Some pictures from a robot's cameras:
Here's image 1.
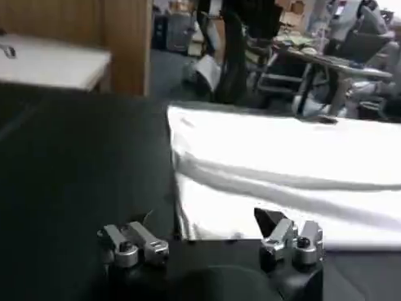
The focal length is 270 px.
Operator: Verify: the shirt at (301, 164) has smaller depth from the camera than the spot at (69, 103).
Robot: yes
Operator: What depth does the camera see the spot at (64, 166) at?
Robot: 0.311m
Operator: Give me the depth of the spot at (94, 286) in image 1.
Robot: 0.191m
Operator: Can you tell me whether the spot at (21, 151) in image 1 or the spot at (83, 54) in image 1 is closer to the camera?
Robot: the spot at (21, 151) in image 1
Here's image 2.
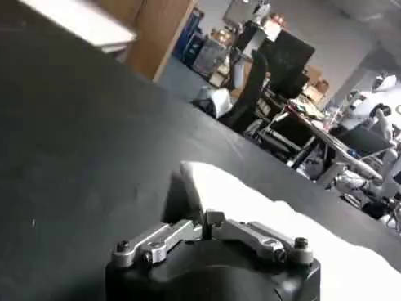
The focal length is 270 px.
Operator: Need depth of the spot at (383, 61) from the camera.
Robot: 6.495m
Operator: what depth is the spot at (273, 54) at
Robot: 2.240m
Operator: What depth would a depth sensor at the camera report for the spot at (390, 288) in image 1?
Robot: 0.228m
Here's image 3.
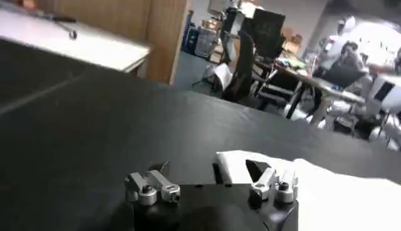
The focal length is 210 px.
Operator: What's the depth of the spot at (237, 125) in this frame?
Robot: 0.436m
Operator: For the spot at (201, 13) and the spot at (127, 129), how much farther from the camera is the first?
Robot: 6.195m
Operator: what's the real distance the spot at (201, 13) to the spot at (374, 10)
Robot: 4.899m
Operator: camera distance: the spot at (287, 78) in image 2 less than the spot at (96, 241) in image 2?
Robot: no
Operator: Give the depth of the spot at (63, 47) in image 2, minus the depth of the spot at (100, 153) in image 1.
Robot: 0.079m
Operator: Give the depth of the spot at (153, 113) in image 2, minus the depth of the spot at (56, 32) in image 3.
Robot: -0.334m
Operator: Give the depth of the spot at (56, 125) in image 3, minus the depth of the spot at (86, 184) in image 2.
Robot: 0.061m
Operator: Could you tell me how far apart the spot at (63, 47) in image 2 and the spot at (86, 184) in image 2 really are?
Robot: 0.314m
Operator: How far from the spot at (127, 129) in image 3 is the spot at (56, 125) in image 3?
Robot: 0.092m
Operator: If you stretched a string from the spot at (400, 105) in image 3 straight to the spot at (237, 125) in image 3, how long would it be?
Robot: 1.877m
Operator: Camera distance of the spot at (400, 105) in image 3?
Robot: 1.591m
